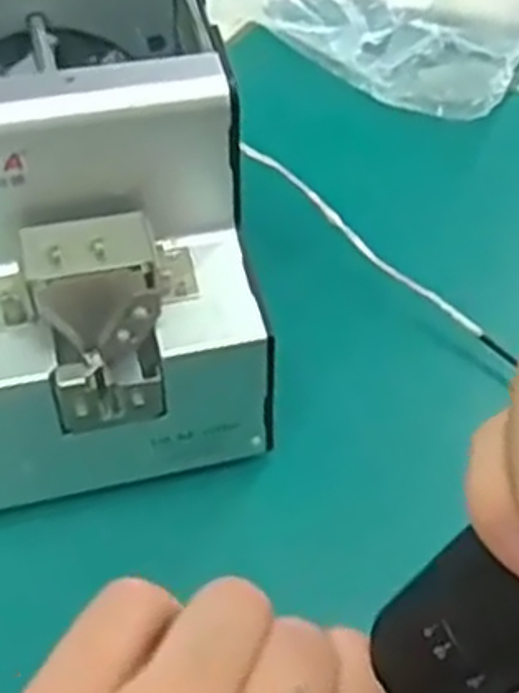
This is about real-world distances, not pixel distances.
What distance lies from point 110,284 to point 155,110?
61 millimetres

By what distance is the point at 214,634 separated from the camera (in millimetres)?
210

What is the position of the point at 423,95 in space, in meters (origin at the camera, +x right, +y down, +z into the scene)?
(0.091, -0.140, 0.551)

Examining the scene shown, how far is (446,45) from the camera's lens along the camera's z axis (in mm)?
559

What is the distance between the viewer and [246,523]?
41.6 cm

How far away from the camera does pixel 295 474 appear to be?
42.2 centimetres

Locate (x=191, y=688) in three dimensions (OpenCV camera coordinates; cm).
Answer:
(-1.3, 6.5, 19.7)

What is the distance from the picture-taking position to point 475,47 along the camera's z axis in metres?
0.562

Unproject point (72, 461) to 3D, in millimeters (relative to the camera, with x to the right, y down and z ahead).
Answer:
(-69, 42, 384)

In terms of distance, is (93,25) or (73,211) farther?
(93,25)

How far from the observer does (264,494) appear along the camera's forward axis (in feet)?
1.376

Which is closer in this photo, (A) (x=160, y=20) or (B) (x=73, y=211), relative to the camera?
(B) (x=73, y=211)

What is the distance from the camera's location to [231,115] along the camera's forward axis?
1.139ft

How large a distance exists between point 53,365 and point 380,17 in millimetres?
346

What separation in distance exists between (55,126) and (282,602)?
20.6cm

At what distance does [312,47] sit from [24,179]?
0.903 feet

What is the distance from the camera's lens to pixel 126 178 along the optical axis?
0.363 meters

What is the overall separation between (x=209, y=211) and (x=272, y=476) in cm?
11.5

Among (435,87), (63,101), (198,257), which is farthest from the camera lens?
(435,87)

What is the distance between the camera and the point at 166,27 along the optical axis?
0.412m

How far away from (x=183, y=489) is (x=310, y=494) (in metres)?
0.052

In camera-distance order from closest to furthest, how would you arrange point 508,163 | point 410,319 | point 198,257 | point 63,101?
1. point 63,101
2. point 198,257
3. point 410,319
4. point 508,163

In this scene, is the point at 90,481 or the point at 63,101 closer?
the point at 63,101
